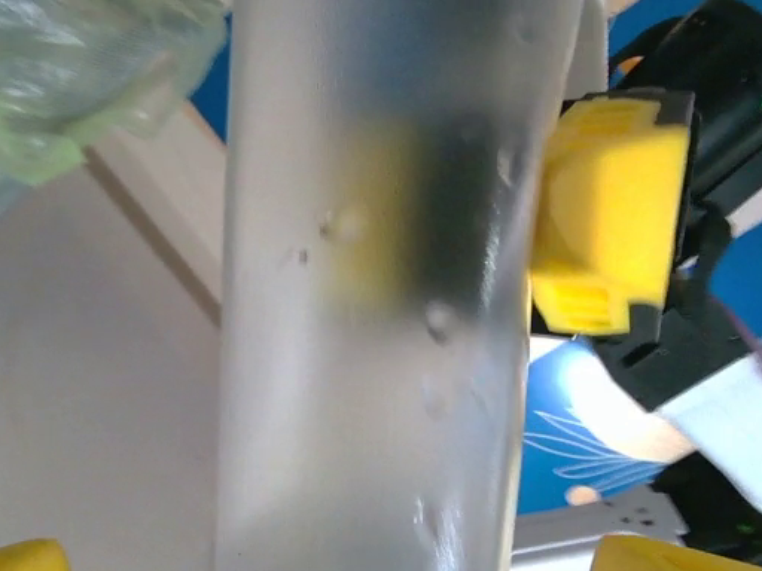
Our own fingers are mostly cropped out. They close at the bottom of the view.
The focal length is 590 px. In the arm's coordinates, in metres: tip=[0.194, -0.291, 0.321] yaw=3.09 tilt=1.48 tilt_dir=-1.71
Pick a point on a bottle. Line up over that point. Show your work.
Bottle: at (362, 368)
Spot straight below the gripper: (329, 567)
Gap right in the image: about -0.018 m, after correcting for the viewing angle (in raw pixels, the point is right of the landing spot)
Gap up in the image: about 0.015 m
Image right, in the arm's axes = (cos(yaw), sin(yaw)) = (cos(3.09), sin(3.09)) = (-0.999, 0.052)
Image up, in the arm's axes = (-sin(yaw), cos(yaw)) = (-0.052, -0.999)
Move = gap right * image right + gap up * image up = -0.018 * (-0.999, 0.052) + 0.015 * (-0.052, -0.999) = (0.017, -0.016) m
New position = tip + move = (0.194, -0.291) + (0.017, -0.016) = (0.211, -0.307) m
Length of the move = sqrt(0.017^2 + (-0.016)^2) = 0.023 m
Lined up already (within 0.02 m)? 0.023 >= 0.02, so no
